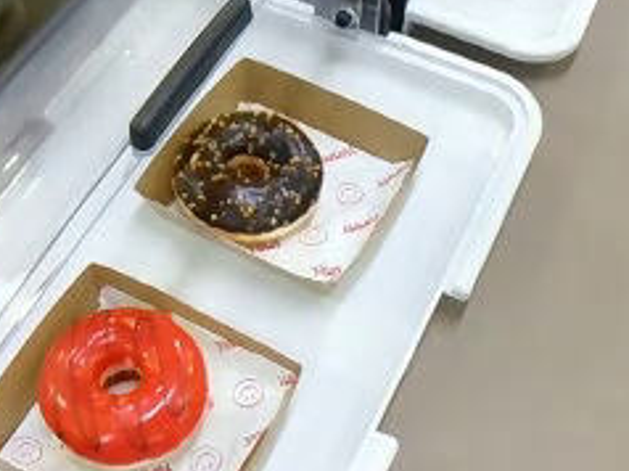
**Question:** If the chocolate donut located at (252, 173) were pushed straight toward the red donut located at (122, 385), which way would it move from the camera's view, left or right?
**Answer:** left

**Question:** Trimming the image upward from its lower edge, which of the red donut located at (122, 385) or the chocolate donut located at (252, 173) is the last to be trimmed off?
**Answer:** the chocolate donut

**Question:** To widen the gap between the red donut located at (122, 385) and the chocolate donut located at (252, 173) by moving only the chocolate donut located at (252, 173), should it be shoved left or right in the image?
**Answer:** right

